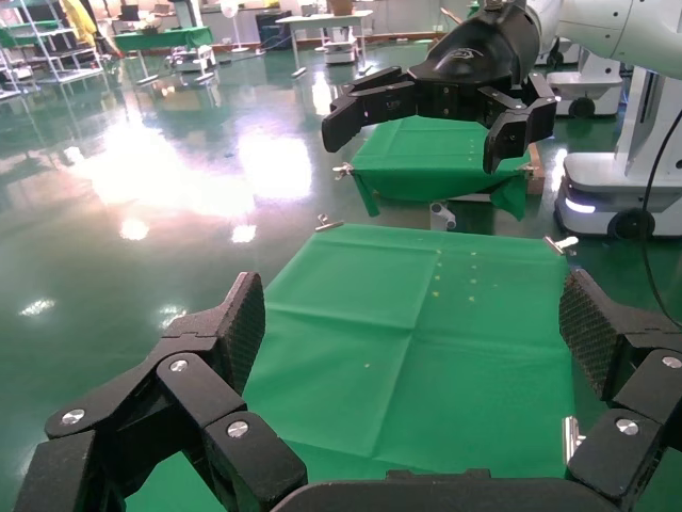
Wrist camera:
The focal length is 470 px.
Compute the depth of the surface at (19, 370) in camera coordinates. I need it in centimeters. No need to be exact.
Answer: About 156 cm from the camera.
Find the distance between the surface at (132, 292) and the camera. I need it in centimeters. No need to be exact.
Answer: It's roughly 189 cm from the lens.
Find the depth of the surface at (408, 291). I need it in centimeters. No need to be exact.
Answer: About 88 cm from the camera.
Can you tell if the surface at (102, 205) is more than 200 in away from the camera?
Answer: Nope
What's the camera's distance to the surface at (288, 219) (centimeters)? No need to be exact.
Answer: 235 cm.
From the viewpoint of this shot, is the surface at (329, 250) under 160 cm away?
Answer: Yep
